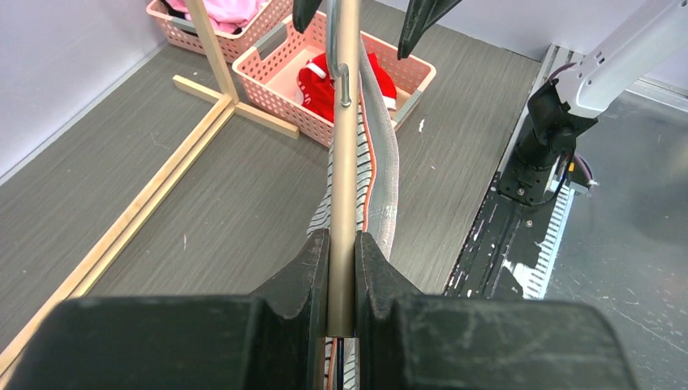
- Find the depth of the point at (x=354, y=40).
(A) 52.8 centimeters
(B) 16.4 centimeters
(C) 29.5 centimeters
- (B)
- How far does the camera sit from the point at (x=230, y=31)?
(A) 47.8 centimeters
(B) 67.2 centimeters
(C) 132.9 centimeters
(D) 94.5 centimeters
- (B)
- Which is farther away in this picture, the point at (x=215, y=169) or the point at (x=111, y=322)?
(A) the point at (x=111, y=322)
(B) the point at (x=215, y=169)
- (B)
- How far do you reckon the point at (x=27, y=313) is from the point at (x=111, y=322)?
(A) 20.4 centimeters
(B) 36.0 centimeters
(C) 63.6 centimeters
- (C)
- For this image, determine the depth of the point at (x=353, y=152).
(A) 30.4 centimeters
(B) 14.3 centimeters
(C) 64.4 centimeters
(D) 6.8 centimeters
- (B)
